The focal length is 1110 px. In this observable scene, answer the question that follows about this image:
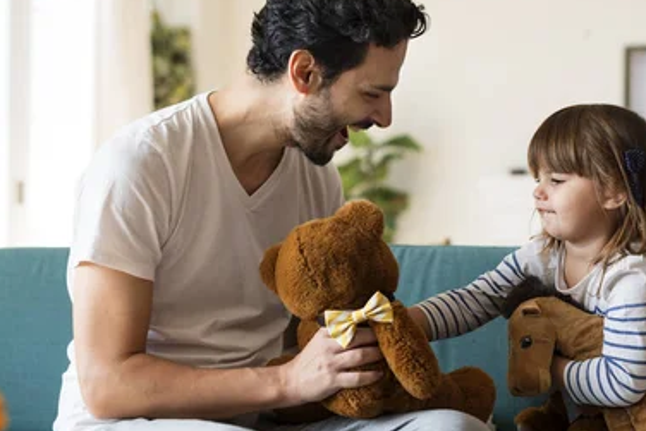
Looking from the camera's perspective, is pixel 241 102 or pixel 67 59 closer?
pixel 241 102

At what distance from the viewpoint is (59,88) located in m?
5.68

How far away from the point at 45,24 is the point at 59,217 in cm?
96

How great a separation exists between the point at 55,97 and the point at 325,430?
4319mm

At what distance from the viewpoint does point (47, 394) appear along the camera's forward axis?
2374mm

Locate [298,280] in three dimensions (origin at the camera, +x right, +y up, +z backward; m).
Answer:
(-0.04, -0.10, -1.63)

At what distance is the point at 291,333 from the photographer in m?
1.93

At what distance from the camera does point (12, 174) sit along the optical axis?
5180 millimetres

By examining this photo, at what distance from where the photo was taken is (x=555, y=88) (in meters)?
6.67

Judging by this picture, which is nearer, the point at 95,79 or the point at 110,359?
the point at 110,359

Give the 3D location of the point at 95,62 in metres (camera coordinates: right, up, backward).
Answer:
(-1.18, 0.80, -5.85)

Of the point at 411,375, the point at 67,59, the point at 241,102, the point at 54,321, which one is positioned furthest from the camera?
the point at 67,59

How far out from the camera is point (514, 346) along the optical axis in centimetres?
184

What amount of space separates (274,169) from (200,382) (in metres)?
0.46

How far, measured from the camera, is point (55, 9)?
566cm

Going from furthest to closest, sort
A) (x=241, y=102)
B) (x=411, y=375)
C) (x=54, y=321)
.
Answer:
(x=54, y=321)
(x=241, y=102)
(x=411, y=375)

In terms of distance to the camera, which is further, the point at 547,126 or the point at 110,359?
the point at 547,126

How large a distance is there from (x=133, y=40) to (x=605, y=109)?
4650 mm

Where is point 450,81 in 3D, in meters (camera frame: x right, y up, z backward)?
(0.80, 0.83, -6.89)

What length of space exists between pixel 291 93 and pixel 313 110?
0.17ft

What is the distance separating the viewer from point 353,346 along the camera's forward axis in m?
1.60

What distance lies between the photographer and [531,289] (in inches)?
77.0

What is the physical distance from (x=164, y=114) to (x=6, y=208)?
3.51 meters
